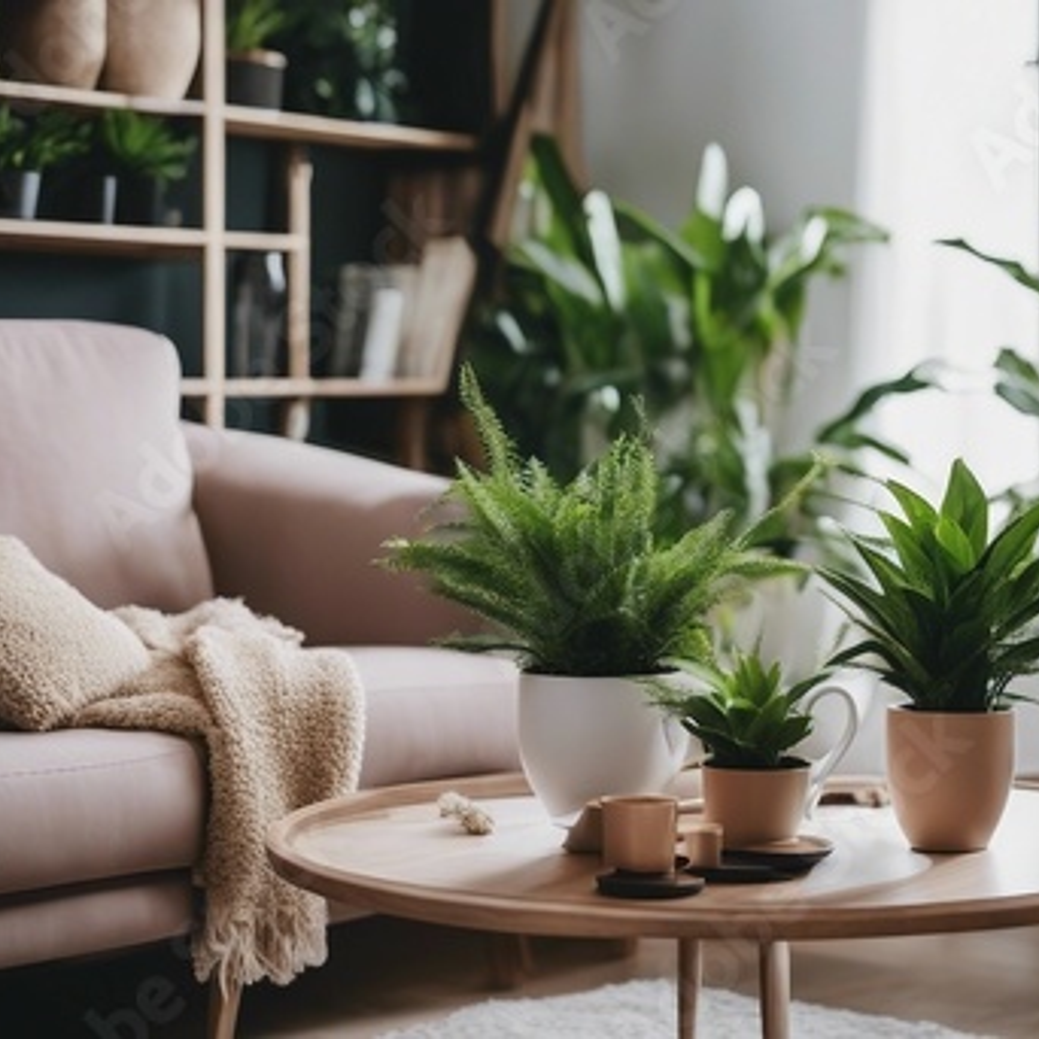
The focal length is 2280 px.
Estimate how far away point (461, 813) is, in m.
2.213
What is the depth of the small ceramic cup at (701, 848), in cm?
198.4
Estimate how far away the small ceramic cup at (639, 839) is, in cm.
193.3
